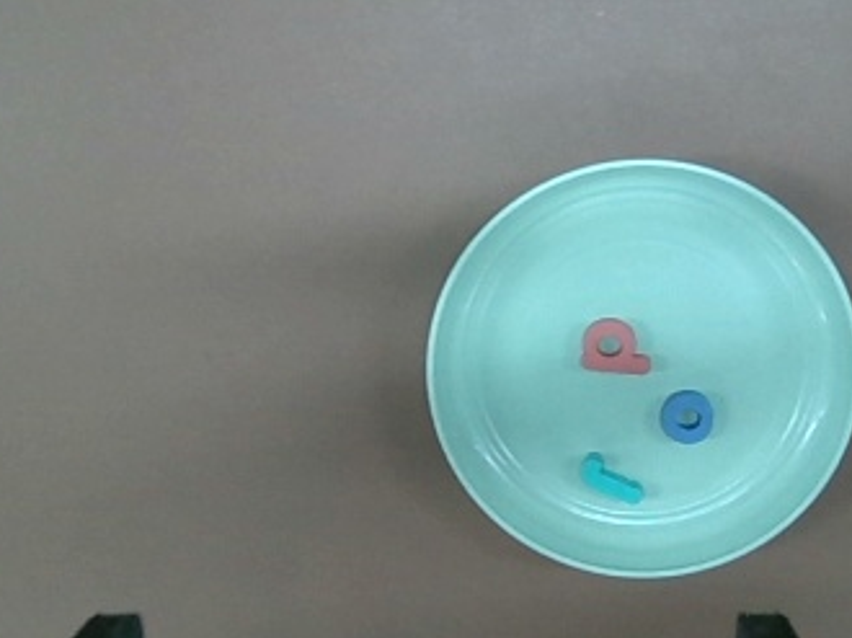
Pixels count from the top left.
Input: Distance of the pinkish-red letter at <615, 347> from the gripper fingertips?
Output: 0.319 metres
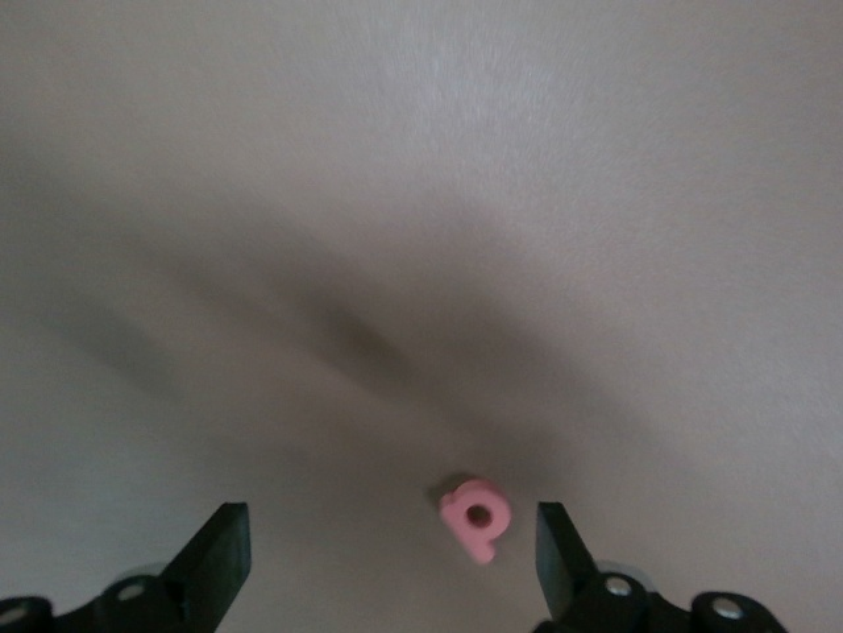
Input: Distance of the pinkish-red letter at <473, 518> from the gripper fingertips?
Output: 0.059 metres
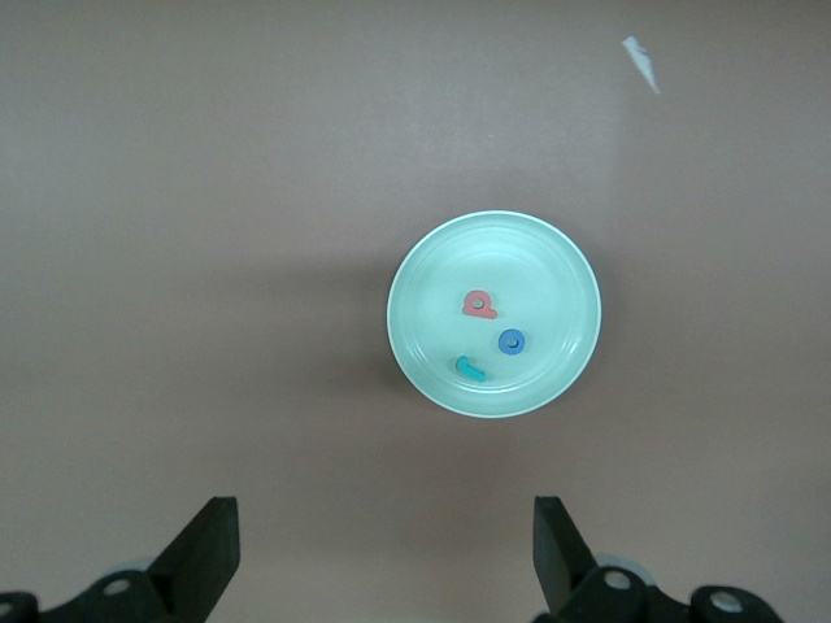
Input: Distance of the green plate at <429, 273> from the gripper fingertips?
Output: 0.328 metres
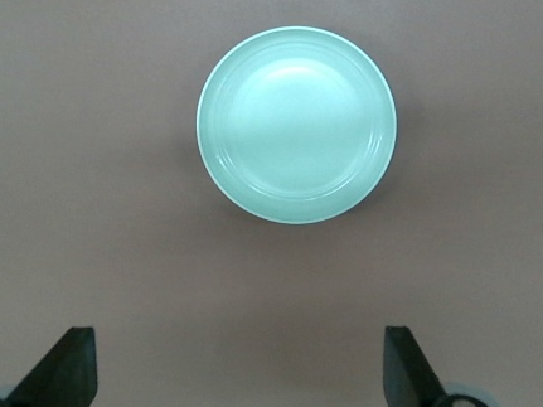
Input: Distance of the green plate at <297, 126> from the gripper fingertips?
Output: 0.351 metres
